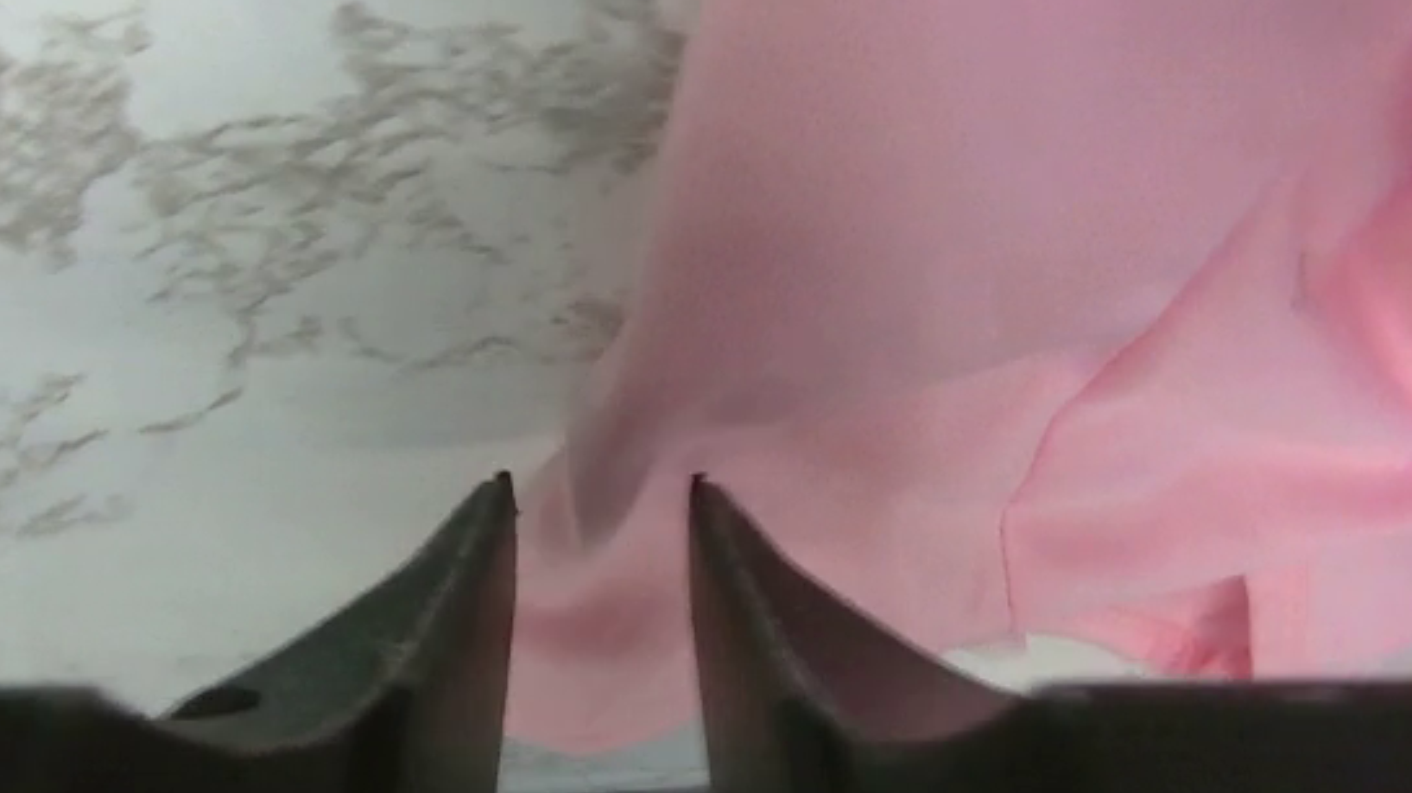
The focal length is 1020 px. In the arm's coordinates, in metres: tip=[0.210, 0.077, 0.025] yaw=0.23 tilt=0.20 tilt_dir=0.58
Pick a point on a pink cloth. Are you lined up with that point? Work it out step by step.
Pink cloth: pixel (1040, 301)
Spot straight below the gripper: (579, 424)
Gap right in the picture ~ 0.069 m
Gap up in the picture ~ 0.021 m
Picture right, in the arm's axes = (cos(yaw), sin(yaw)) = (cos(0.23), sin(0.23)) = (0.974, 0.228)
Picture up, in the arm's axes = (-sin(yaw), cos(yaw)) = (-0.228, 0.974)
Move = gap right * picture right + gap up * picture up = 0.069 * (0.974, 0.228) + 0.021 * (-0.228, 0.974) = (0.062, 0.036) m
New position = tip + move = (0.210, 0.077) + (0.062, 0.036) = (0.272, 0.113) m
Distance to move = sqrt(0.062**2 + 0.036**2) = 0.072 m
Lined up (within 0.02 m)? 0.072 >= 0.02, so no
